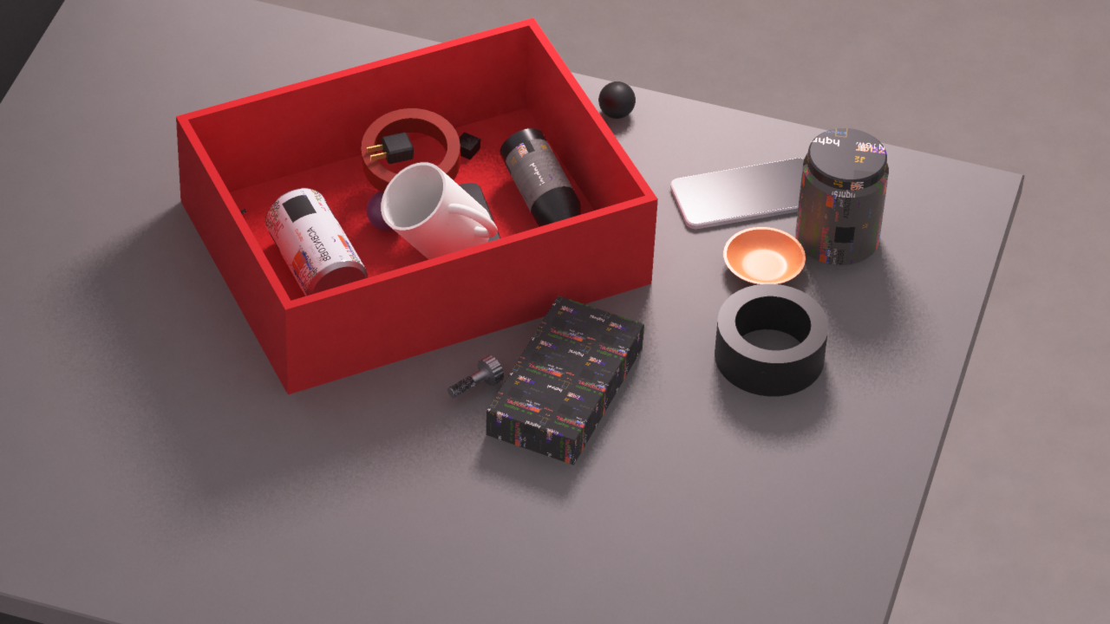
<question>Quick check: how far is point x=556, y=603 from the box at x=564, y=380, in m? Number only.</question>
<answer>0.26</answer>
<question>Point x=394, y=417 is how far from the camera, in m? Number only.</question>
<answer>3.51</answer>
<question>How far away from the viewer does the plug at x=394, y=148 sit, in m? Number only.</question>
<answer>3.65</answer>
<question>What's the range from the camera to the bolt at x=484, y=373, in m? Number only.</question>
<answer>3.53</answer>
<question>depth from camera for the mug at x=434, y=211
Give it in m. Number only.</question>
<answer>3.56</answer>
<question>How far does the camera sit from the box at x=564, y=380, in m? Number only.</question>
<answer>3.50</answer>
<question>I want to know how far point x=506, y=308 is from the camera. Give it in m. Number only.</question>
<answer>3.58</answer>
